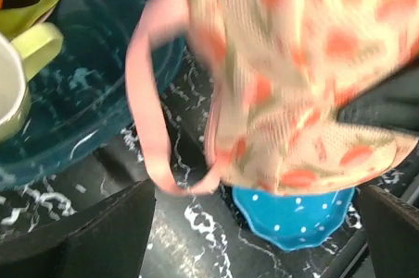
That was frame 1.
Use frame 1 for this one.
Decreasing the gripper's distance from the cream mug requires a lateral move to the left.
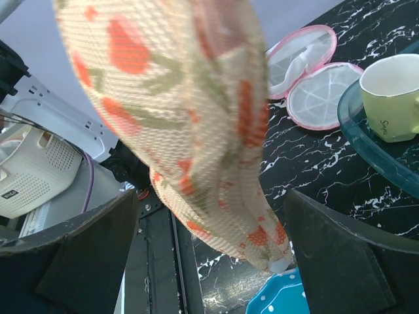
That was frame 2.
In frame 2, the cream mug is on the right.
